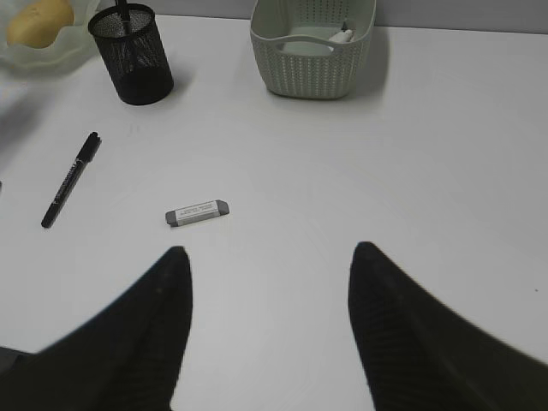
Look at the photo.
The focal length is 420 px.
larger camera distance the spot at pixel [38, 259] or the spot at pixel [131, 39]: spot at pixel [131, 39]
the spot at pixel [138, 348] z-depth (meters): 0.078
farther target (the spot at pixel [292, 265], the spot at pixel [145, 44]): spot at pixel [145, 44]
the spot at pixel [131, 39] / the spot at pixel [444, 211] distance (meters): 0.404
